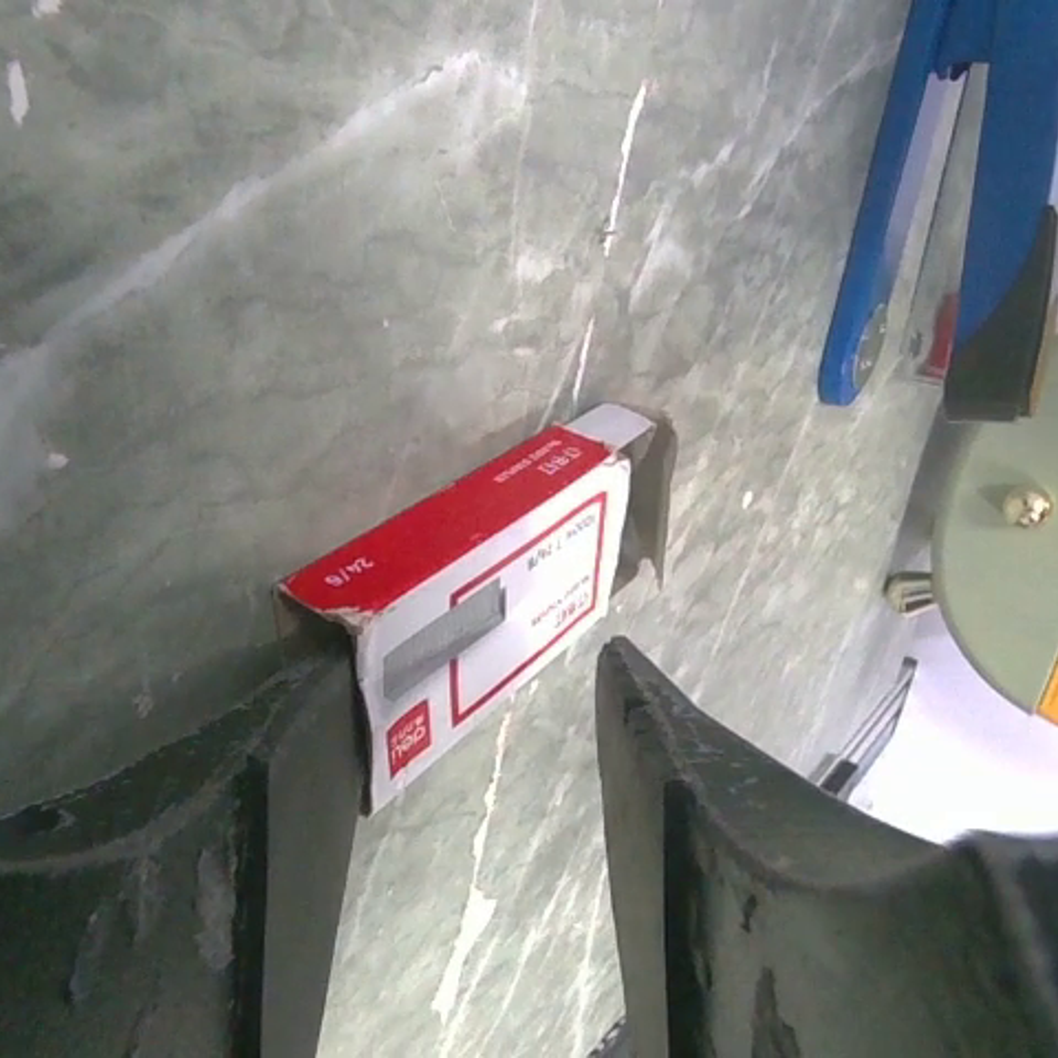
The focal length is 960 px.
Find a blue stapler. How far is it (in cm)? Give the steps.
Position in the image: (984, 56)
Opposite edges: (864, 190), (1056, 216)
Apparent size = sqrt((1056 - 864)**2 + (216 - 190)**2) = 194 px
Actual size ~ 5.3 cm
Depth = focal length * actual size / apparent size = 960 * 5.3 / 194 = 26.2 cm
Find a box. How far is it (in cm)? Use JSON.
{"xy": [470, 585], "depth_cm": 14.8}
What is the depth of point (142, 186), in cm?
9.8
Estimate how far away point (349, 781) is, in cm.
12.8
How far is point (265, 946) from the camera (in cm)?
8.4
